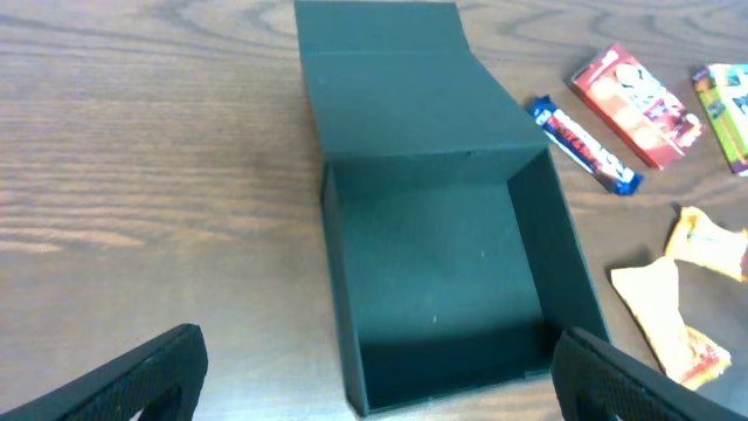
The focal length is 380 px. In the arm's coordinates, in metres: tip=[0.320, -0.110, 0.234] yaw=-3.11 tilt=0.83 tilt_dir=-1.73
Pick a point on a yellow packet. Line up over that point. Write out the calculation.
Yellow packet: pixel (692, 357)
Going straight down, the gripper lands at: (318, 348)
Error right in the image ≈ 0.352 m
Error up in the image ≈ -0.008 m
Image right, in the arm's axes = (cos(yaw), sin(yaw)) = (cos(-3.11), sin(-3.11)) = (-1.000, -0.032)
Image up, in the arm's axes = (-sin(yaw), cos(yaw)) = (0.032, -1.000)
Move = error right * image right + error up * image up = 0.352 * (-1.000, -0.032) + (-0.008) * (0.032, -1.000) = (-0.352, -0.003) m
Target = tip + move = (0.320, -0.110) + (-0.352, -0.003) = (-0.032, -0.113) m
Distance to move = sqrt((-0.352)^2 + (-0.003)^2) = 0.352 m
Lined up before the move (within 0.02 m)? 0.352 >= 0.02, so no
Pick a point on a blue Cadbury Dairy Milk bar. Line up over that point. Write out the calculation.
Blue Cadbury Dairy Milk bar: pixel (569, 136)
Going straight down, the gripper lands at: (318, 348)
Error right in the image ≈ 0.257 m
Error up in the image ≈ 0.217 m
Image right, in the arm's axes = (cos(yaw), sin(yaw)) = (cos(-3.11), sin(-3.11)) = (-1.000, -0.032)
Image up, in the arm's axes = (-sin(yaw), cos(yaw)) = (0.032, -1.000)
Move = error right * image right + error up * image up = 0.257 * (-1.000, -0.032) + 0.217 * (0.032, -1.000) = (-0.250, -0.225) m
Target = tip + move = (0.320, -0.110) + (-0.250, -0.225) = (0.070, -0.335) m
Distance to move = sqrt((-0.250)^2 + (-0.225)^2) = 0.336 m
Lined up before the move (within 0.02 m)? 0.336 >= 0.02, so no
